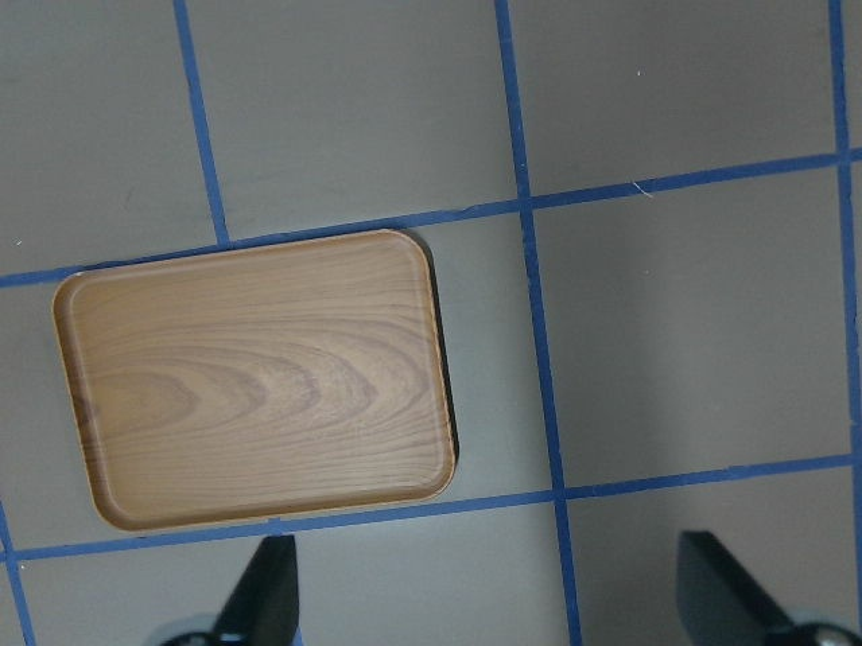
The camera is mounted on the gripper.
The gripper's remaining advance to be level with the tray at (264, 380) is 35.5 centimetres.
Laterally, the tray at (264, 380) lies away from the gripper tips by 15.6 centimetres to the left.
